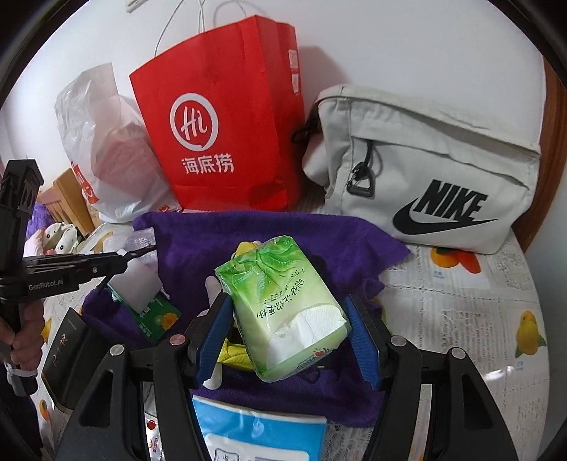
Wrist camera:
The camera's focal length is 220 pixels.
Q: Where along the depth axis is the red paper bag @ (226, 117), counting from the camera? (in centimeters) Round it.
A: 22 cm
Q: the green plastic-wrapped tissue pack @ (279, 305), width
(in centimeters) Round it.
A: 5 cm
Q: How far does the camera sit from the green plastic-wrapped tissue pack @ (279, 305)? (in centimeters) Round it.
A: 11 cm
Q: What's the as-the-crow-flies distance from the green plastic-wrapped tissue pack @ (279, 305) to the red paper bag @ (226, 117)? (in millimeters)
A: 226 mm
